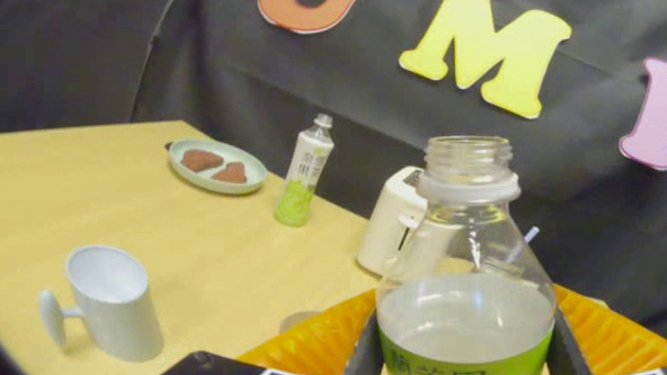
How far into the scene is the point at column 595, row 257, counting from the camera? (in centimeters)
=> 66.4cm
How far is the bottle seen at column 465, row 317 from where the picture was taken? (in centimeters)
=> 9.4cm
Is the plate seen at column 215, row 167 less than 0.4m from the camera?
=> no
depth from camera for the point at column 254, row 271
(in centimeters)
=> 47.7cm
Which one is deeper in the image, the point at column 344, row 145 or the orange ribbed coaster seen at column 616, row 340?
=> the point at column 344, row 145
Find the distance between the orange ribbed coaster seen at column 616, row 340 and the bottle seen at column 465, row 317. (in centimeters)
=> 4.8cm
